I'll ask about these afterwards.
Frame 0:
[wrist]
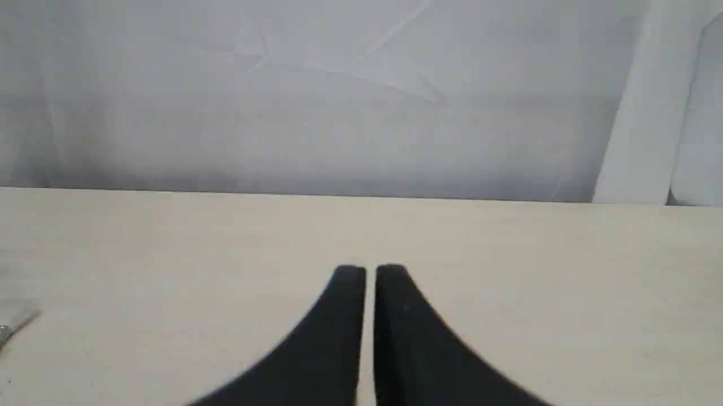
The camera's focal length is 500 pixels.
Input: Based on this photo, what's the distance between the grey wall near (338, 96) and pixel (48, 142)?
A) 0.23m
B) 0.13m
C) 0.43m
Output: C) 0.43m
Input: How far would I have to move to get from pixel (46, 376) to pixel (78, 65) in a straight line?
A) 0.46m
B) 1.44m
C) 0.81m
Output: A) 0.46m
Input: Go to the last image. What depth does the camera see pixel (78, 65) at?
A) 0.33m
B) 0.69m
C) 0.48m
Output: B) 0.69m
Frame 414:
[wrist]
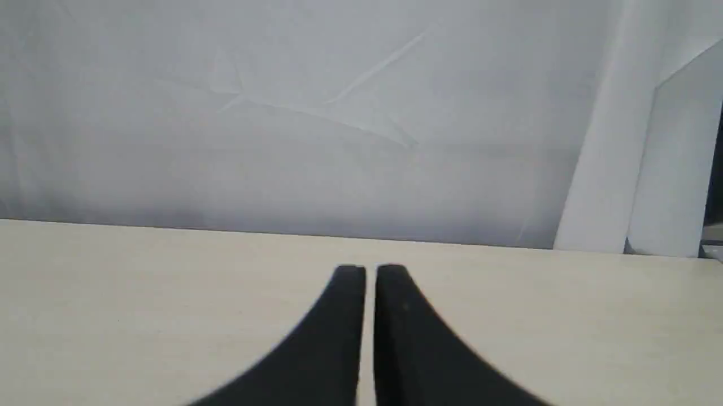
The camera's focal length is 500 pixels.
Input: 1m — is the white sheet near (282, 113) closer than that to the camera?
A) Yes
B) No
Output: A) Yes
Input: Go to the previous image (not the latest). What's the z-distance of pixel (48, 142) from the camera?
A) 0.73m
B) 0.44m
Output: A) 0.73m
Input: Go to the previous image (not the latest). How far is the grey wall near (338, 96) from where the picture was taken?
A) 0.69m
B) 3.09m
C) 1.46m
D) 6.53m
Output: A) 0.69m
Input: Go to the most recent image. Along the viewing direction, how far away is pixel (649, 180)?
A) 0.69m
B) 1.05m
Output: A) 0.69m
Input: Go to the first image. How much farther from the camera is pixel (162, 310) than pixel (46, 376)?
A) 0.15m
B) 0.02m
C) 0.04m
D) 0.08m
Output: D) 0.08m
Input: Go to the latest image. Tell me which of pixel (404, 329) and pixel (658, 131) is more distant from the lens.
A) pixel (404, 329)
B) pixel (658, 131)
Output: B) pixel (658, 131)
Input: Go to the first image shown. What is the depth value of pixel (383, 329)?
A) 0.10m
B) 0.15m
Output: A) 0.10m
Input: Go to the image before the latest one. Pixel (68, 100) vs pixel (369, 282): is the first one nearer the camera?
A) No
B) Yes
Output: A) No
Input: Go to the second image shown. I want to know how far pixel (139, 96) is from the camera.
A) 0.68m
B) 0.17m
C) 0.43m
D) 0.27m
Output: A) 0.68m
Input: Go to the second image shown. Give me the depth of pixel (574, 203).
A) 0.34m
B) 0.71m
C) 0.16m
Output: B) 0.71m
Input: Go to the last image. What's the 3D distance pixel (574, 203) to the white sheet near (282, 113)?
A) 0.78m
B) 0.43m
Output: B) 0.43m
